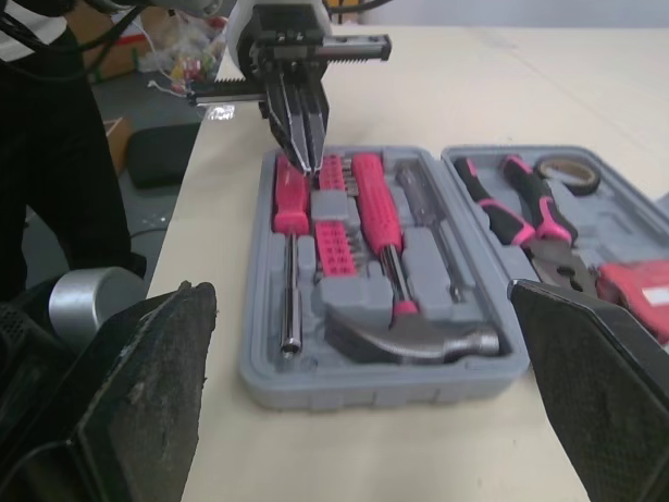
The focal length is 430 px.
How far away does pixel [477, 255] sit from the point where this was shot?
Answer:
222 millimeters from the camera.
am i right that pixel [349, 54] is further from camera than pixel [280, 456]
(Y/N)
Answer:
Y.
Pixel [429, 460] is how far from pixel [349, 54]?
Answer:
The distance is about 213 millimeters.
